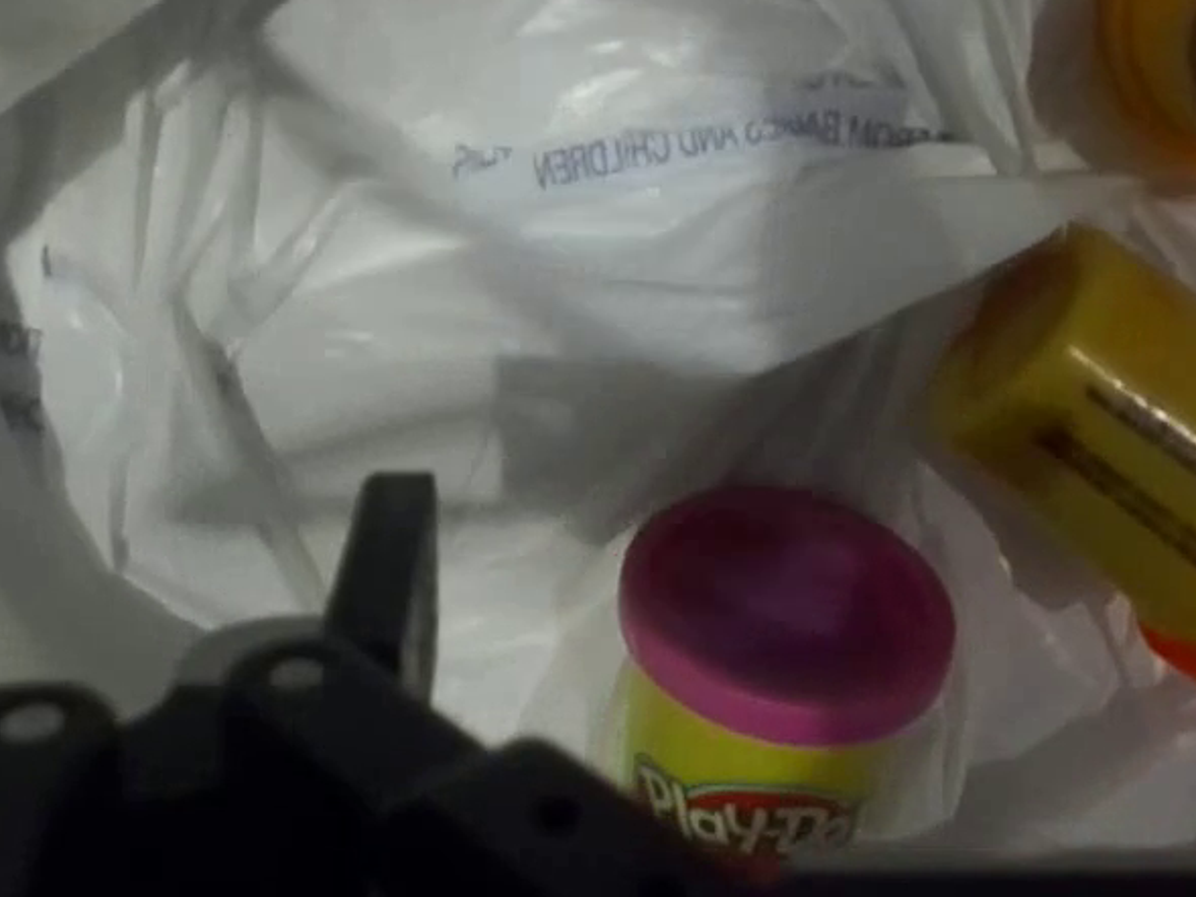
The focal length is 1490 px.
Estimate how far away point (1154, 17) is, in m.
0.20
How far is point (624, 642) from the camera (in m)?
0.23
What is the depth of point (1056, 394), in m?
0.20
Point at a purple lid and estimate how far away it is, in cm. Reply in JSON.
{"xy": [782, 609], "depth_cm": 22.2}
